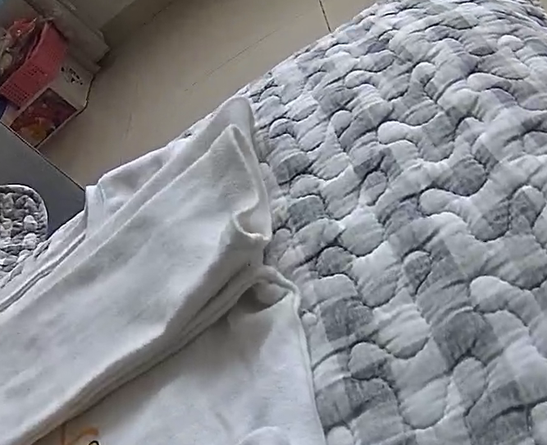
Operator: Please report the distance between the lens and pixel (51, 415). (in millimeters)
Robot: Maybe 257 millimeters.
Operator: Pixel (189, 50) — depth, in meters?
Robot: About 1.622 meters.
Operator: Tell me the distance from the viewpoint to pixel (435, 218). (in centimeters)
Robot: Pixel (435, 218) sits about 21.3 centimeters away.
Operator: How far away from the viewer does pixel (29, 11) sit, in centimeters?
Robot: I'd say 183.8 centimeters.
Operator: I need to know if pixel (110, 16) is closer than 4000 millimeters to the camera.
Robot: yes
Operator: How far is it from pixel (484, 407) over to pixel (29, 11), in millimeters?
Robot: Approximately 2041 millimeters.
